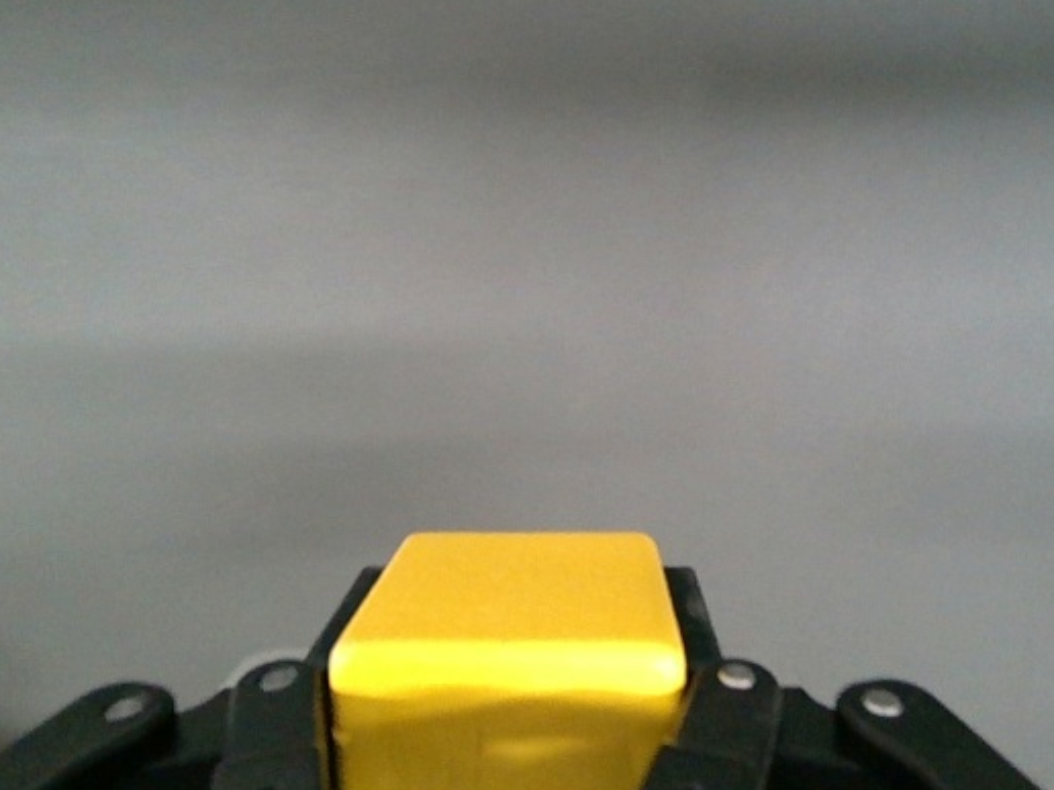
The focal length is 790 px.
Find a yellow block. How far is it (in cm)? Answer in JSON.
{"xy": [509, 664], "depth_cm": 10.5}
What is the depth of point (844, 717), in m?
0.108
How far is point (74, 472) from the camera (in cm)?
43.6
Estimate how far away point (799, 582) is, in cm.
42.7
